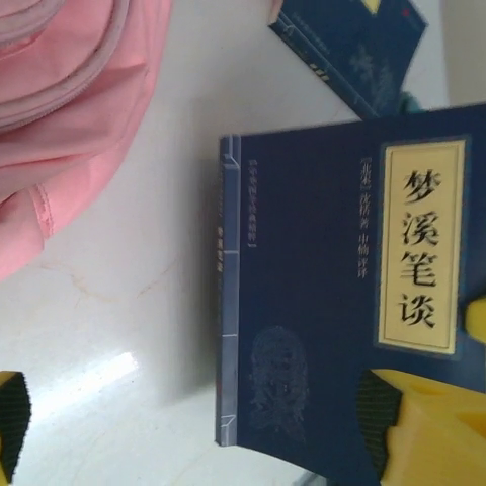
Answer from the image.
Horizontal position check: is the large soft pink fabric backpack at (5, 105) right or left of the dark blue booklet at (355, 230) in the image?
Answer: Left
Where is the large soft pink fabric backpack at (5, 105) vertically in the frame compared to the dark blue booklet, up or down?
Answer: Up
